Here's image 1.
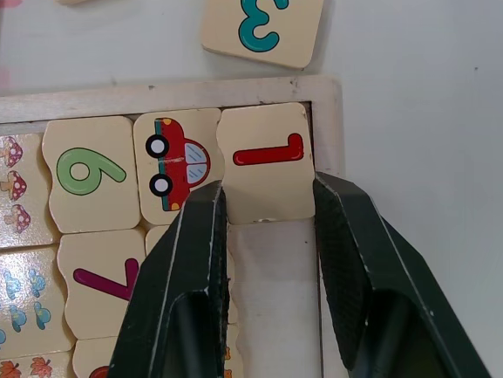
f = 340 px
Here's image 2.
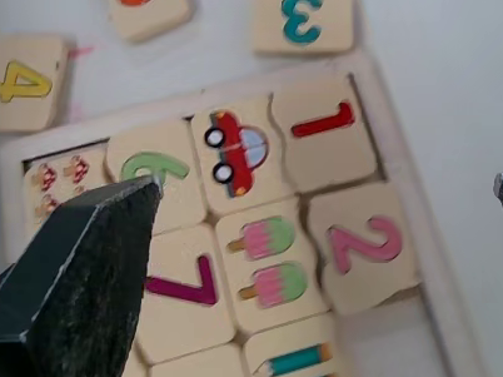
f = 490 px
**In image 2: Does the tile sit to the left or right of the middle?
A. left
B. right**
B. right

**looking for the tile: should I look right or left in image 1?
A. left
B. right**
A. left

